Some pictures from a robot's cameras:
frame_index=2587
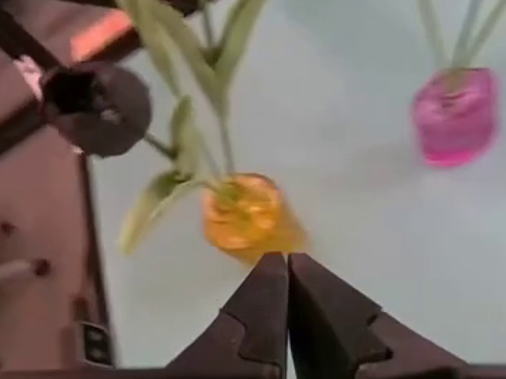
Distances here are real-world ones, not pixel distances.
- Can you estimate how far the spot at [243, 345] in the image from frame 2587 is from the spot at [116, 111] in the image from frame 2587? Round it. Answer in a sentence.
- Taking depth into account, the spot at [116, 111] in the image from frame 2587 and the spot at [243, 345] in the image from frame 2587 are 11 cm apart.
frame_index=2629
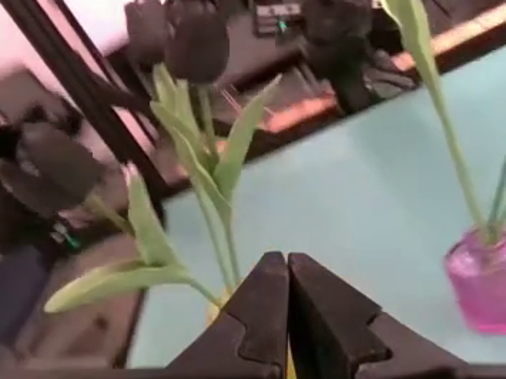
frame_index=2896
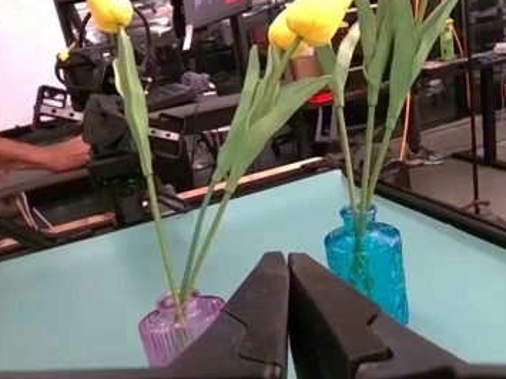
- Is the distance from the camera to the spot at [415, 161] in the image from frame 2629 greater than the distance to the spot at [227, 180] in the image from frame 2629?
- Yep
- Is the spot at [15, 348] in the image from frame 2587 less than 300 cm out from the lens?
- Yep
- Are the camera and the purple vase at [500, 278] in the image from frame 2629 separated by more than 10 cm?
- Yep
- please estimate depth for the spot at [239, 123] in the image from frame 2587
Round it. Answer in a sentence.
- The picture puts the spot at [239, 123] in the image from frame 2587 at a depth of 55 cm.
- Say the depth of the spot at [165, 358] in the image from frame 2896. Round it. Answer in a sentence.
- Seen from the camera, the spot at [165, 358] in the image from frame 2896 lies at a depth of 34 cm.
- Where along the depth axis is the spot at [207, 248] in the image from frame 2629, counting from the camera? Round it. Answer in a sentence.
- From where the picture was taken, the spot at [207, 248] in the image from frame 2629 is about 63 cm away.
